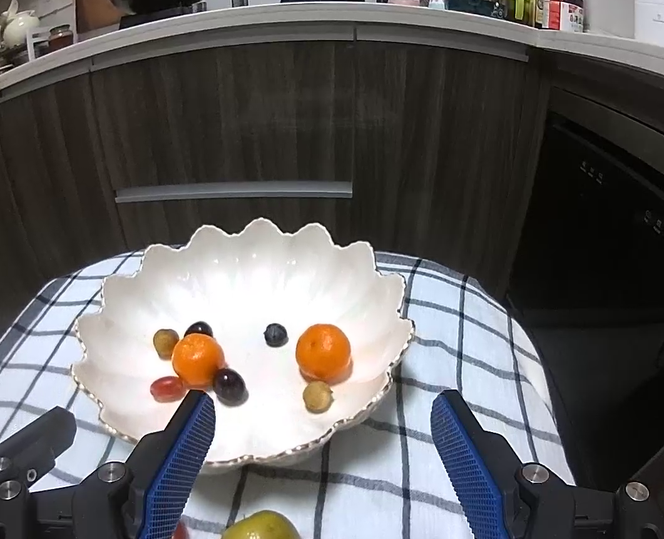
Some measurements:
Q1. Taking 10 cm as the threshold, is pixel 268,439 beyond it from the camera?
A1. yes

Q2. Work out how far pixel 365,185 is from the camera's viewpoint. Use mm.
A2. The camera is 815 mm from pixel 365,185.

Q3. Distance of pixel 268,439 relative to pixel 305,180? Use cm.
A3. Around 63.8 cm, point to point.

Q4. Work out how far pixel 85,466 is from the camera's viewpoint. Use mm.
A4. Somewhere near 230 mm.

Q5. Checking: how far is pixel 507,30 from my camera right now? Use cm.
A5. It's 58.3 cm away.

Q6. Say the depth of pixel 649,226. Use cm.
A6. Approximately 38.3 cm.

